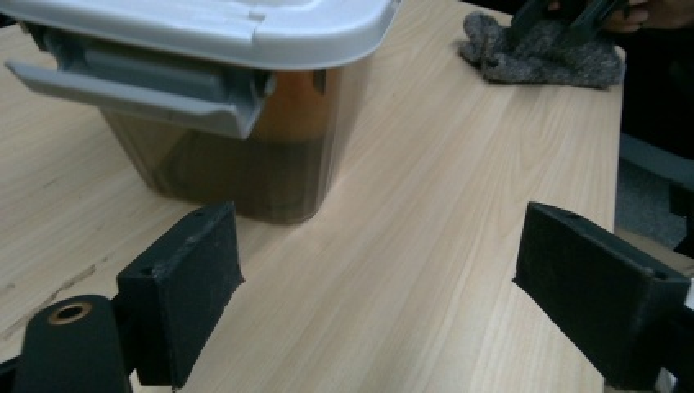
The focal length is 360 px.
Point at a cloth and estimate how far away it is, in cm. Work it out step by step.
Pixel: (534, 61)
Endpoints: (462, 44), (622, 61)
Apparent span = sqrt((622 - 462)^2 + (61 - 44)^2) = 161 px
Actual span: about 17.1 cm
Distance from the camera = focal length * actual span / apparent span = 360 * 17.1 / 161 = 38.2 cm
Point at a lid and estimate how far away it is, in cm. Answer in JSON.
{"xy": [270, 35], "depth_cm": 11.9}
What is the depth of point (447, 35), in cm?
46.6
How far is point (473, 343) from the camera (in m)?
0.19
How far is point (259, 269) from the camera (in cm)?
20.8
